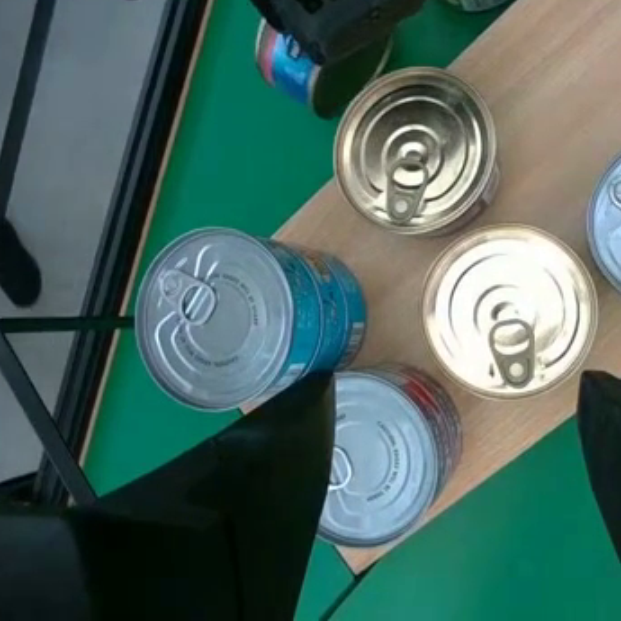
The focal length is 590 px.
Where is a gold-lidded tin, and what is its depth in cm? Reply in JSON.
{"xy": [416, 143], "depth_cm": 29.3}
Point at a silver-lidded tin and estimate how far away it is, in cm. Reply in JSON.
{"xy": [396, 414], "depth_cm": 27.9}
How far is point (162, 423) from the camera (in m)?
0.436
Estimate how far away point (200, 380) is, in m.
0.269
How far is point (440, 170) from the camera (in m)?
0.290
